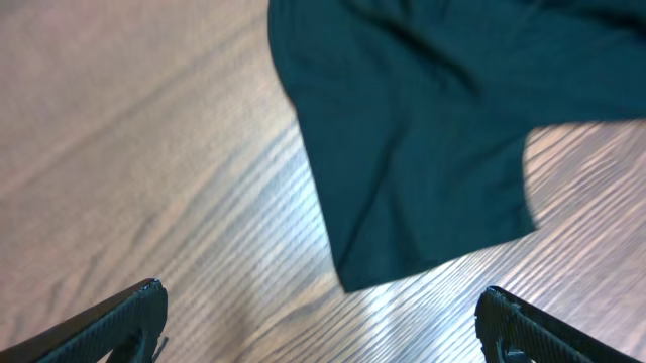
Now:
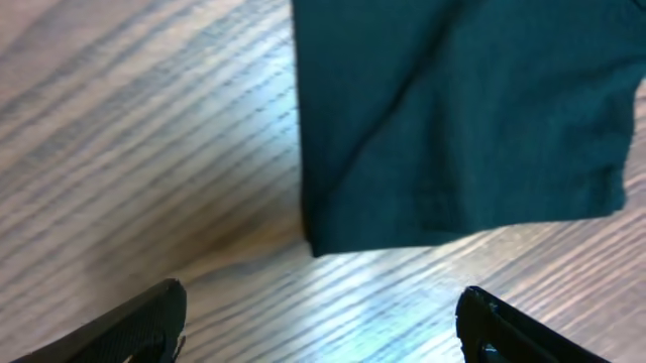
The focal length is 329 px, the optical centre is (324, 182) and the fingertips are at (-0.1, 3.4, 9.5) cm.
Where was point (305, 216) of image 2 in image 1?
[337, 271]
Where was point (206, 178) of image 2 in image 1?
[280, 260]
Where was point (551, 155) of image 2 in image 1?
[479, 206]
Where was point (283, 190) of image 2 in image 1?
[322, 258]
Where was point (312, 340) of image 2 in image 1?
[357, 348]
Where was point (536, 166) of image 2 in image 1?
[472, 214]
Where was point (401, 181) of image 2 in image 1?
[387, 240]
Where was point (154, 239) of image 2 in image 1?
[258, 299]
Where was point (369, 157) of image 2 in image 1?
[365, 230]
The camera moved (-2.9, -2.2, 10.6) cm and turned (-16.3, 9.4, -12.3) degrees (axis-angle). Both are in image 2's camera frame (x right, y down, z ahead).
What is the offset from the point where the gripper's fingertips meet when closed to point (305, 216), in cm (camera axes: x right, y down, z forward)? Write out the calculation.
Match in image 1: (337, 271)
Lens distortion: small
Corrected for the turn = (337, 271) rotated by (16.3, -9.4, 12.3) degrees = (274, 171)
Disparity in y = 171 - 216 = -45 px
Pixels from centre = 171 - 182 = -11 px
Depth = (focal length * move down - pixels from centre * move ahead) / disparity = (329 * (-2.2) - (-11) * 10.6) / (-45) = (-723.8 - (-116.6)) / (-45) = -607.2 / (-45) = 13.5 cm
Right of the camera = (x - centre x) * depth / focal length = (305 - 324) * 13.5 / 329 = -0.8 cm
Down from the camera = (y - centre y) * depth / focal length = (216 - 182) * 13.5 / 329 = 1.4 cm
Offset = (right, down, depth) - fingertips = (-0.8, 1.4, 13.5) - (-0.1, 3.4, 9.5) = (-0.7, -2.0, 4.0) cm
Between the fingers? no
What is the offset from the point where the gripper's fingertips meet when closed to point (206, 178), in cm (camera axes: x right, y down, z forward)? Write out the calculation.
Match in image 1: (280, 260)
Lens distortion: small
Corrected for the turn = (280, 260) rotated by (16.3, -9.4, 12.3) degrees = (219, 149)
Disparity in y = 149 - 178 = -29 px
Pixels from centre = 149 - 182 = -33 px
Depth = (focal length * move down - pixels from centre * move ahead) / disparity = (329 * (-2.2) - (-33) * 10.6) / (-29) = (-723.8 - (-349.8)) / (-29) = -374 / (-29) = 12.9 cm
Right of the camera = (x - centre x) * depth / focal length = (206 - 324) * 12.9 / 329 = -4.6 cm
Down from the camera = (y - centre y) * depth / focal length = (178 - 182) * 12.9 / 329 = -0.2 cm
Offset = (right, down, depth) - fingertips = (-4.6, -0.2, 12.9) - (-0.1, 3.4, 9.5) = (-4.5, -3.6, 3.4) cm
Between the fingers? no
